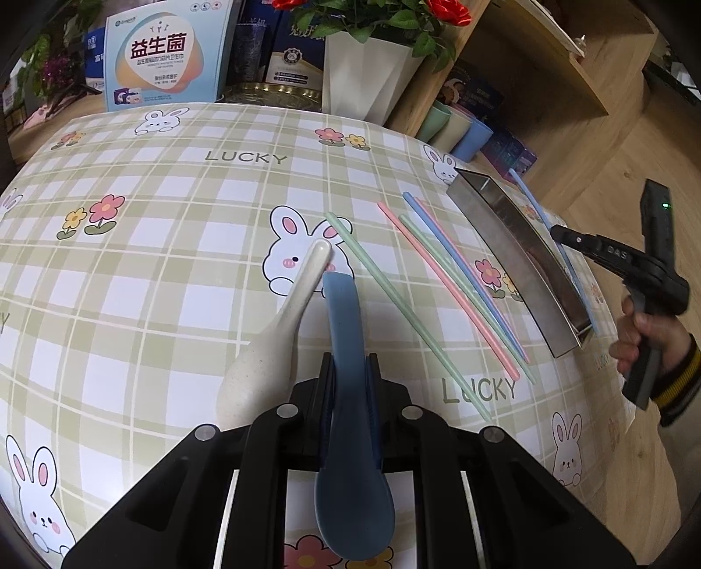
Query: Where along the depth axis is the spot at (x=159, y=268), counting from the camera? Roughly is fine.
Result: 16 centimeters
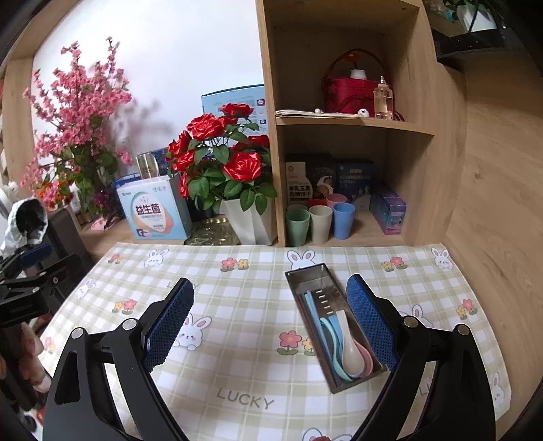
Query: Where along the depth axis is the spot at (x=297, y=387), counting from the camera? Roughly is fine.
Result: 27 centimeters
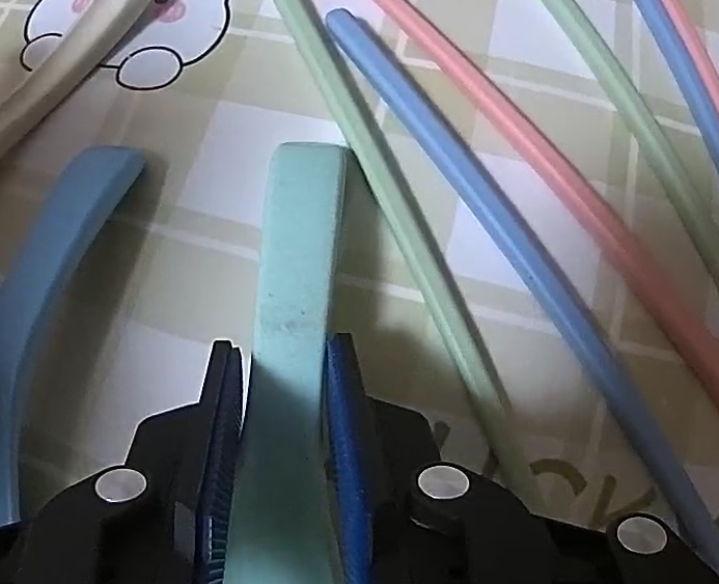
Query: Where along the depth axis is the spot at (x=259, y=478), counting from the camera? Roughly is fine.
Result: 11 centimeters
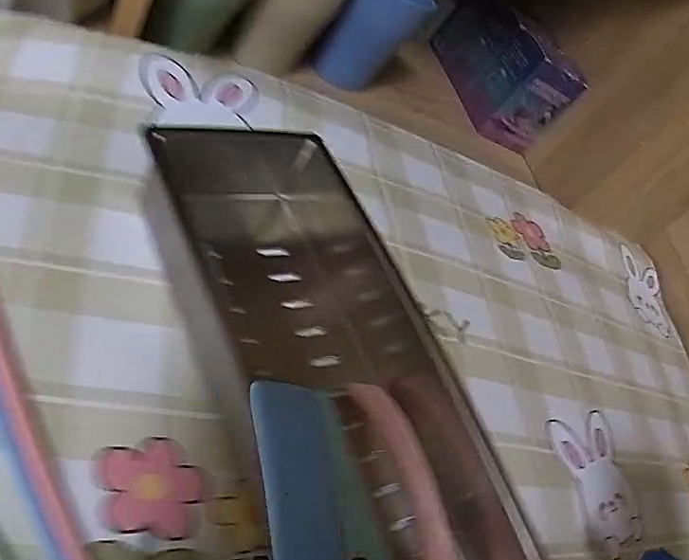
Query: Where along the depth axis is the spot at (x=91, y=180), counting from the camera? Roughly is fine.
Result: 27 centimeters
